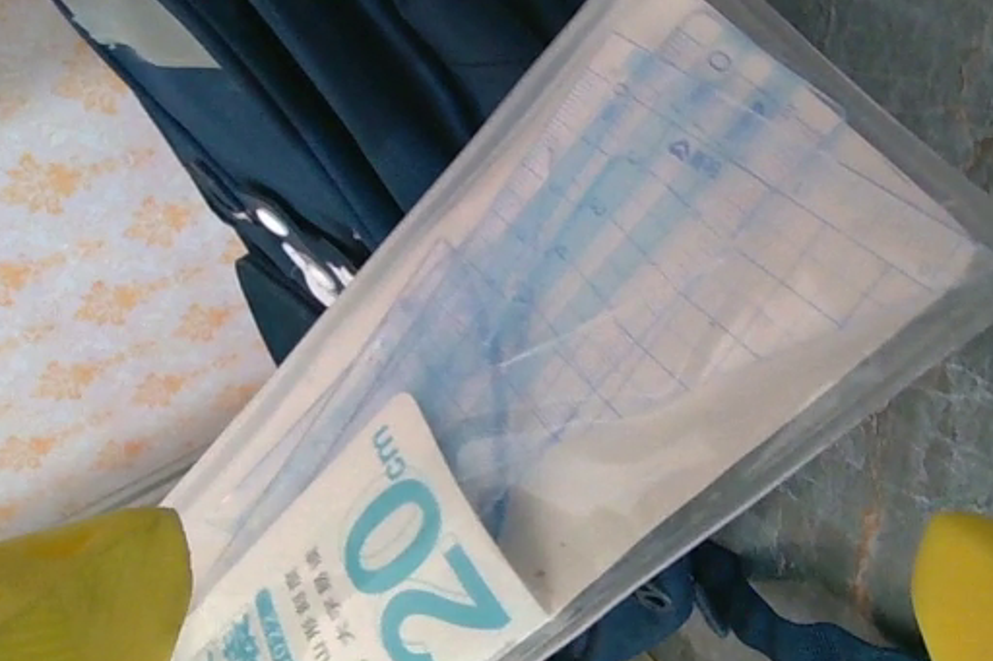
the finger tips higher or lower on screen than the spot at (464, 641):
higher
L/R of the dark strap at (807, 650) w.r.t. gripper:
right
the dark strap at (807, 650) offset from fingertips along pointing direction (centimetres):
8.6
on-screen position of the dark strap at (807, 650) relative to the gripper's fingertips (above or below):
below
